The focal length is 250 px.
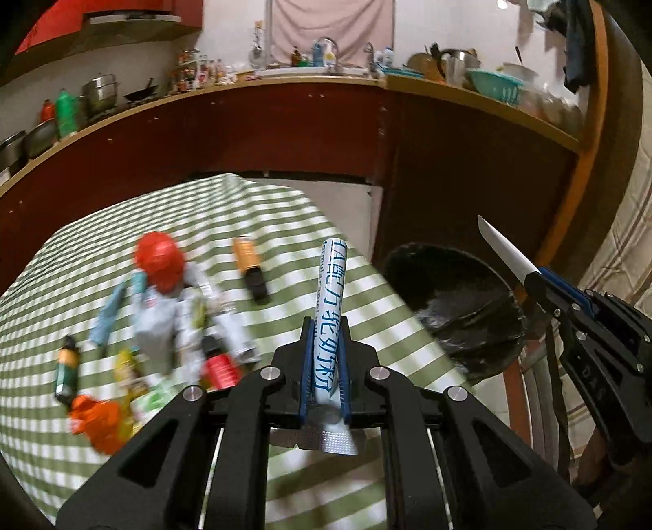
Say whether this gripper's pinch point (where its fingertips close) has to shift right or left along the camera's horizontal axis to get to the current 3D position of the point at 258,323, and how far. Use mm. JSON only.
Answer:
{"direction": "left", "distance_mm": 54}

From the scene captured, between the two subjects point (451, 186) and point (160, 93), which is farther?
point (160, 93)

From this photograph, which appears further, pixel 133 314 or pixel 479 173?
pixel 479 173

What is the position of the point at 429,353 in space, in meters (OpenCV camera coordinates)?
(0.078, 0.068, 0.174)

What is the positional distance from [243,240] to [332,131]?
155.4 centimetres

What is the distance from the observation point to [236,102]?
141.9cm

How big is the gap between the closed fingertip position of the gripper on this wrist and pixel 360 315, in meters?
0.077

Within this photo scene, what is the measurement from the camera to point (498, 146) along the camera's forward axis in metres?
0.464

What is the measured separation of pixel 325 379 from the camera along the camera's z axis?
9.4 cm

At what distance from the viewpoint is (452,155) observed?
1.688 ft

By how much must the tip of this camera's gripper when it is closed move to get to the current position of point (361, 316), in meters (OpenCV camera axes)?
(0.028, 0.008, 0.070)

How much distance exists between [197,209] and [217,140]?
1674 mm

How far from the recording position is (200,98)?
139.1 cm

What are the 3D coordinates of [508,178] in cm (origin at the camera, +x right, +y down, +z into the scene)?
(47.8, -22.7, 51.0)

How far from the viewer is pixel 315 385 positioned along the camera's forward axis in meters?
0.093

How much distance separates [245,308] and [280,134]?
5.513 ft

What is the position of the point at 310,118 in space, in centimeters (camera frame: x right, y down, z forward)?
(-11.3, -97.1, 147.0)

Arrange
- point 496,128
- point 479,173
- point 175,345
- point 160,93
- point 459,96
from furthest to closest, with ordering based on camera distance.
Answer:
point 160,93
point 479,173
point 496,128
point 459,96
point 175,345

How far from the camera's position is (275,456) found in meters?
0.119

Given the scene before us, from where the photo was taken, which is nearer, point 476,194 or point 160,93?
point 476,194

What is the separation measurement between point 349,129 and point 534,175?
1286 mm

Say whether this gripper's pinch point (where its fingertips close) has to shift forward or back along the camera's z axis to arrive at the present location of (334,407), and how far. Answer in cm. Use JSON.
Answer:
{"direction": "back", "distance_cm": 4.1}

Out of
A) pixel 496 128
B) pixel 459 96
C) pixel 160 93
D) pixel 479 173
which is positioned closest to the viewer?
pixel 459 96

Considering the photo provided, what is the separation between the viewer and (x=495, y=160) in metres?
0.490

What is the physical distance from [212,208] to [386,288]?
10.47 inches

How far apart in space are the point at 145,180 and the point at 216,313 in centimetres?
167.6

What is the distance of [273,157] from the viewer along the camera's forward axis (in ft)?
5.591
